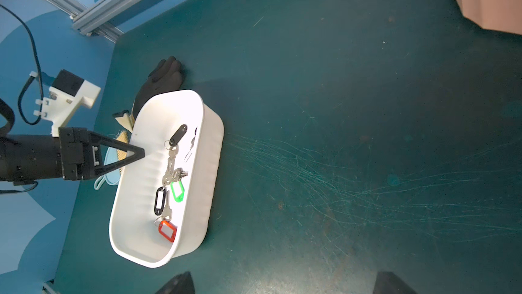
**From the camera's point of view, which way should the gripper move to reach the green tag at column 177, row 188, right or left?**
Left

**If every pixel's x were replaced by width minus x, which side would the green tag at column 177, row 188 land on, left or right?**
Right

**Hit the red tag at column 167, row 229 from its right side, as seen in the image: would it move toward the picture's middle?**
No

